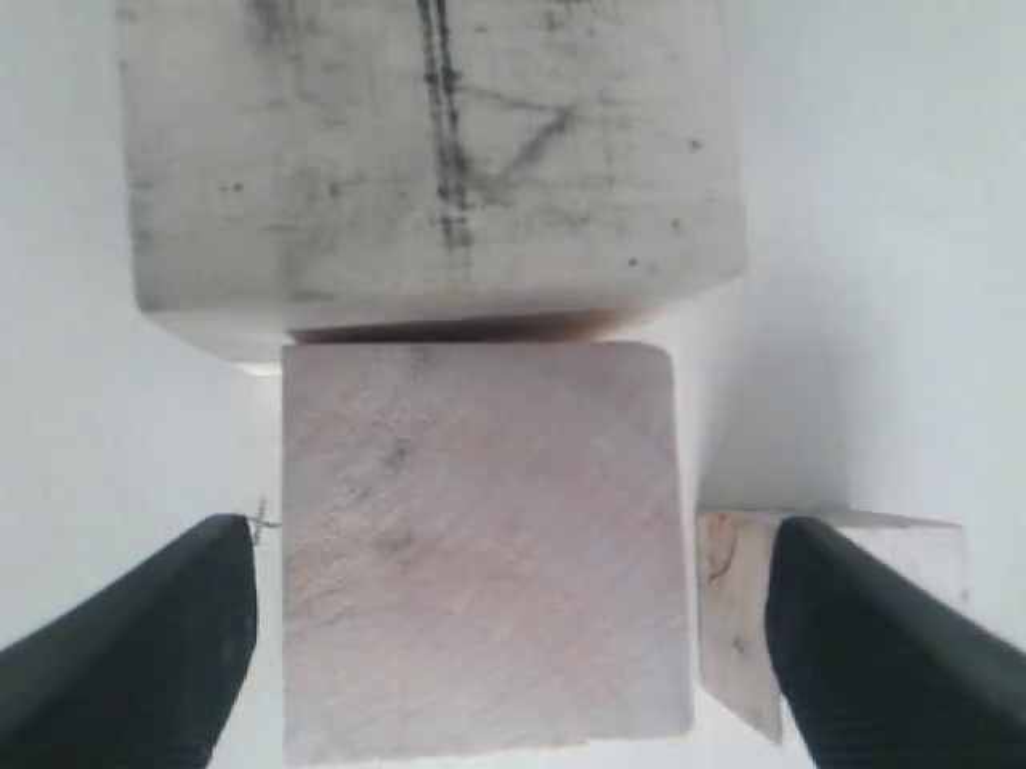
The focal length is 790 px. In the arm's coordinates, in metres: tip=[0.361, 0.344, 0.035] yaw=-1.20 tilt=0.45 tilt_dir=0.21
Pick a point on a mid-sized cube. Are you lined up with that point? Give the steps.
Mid-sized cube: at (480, 551)
Where the gripper would land: (507, 563)
Gap right in the picture ≈ -0.004 m
Gap up in the picture ≈ 0.003 m
Picture right, in the arm's axes = (cos(yaw), sin(yaw)) = (cos(-1.20), sin(-1.20)) = (0.362, -0.932)
Picture up, in the arm's axes = (-sin(yaw), cos(yaw)) = (0.932, 0.362)
Move = gap right · picture right + gap up · picture up = -0.004 · (0.362, -0.932) + 0.003 · (0.932, 0.362) = (0.001, 0.005) m
Goal = tip + move = (0.361, 0.344) + (0.001, 0.005) = (0.362, 0.349) m
Length of the move = √(0.001² + 0.005²) = 0.005 m
Lined up (within 0.02 m)? 0.005 < 0.02, so yes
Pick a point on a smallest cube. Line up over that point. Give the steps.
Smallest cube: at (730, 617)
Where the gripper would land: (507, 563)
Gap right in the picture ≈ 0.051 m
Gap up in the picture ≈ -0.018 m
Picture right, in the arm's axes = (cos(yaw), sin(yaw)) = (cos(-1.20), sin(-1.20)) = (0.362, -0.932)
Picture up, in the arm's axes = (-sin(yaw), cos(yaw)) = (0.932, 0.362)
Move = gap right · picture right + gap up · picture up = 0.051 · (0.362, -0.932) + (-0.018) · (0.932, 0.362) = (0.002, -0.054) m
Goal = tip + move = (0.361, 0.344) + (0.002, -0.054) = (0.363, 0.290) m
Length of the move = √(0.002² + (-0.054)²) = 0.054 m
Lined up before the move (within 0.02 m)? 0.054 ≥ 0.02, so no
